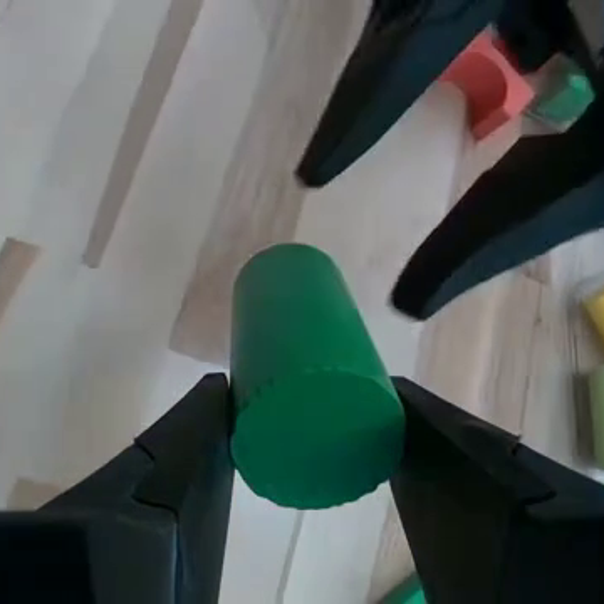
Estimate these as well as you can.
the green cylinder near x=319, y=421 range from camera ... 8.8 centimetres
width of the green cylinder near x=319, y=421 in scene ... 2.7 centimetres
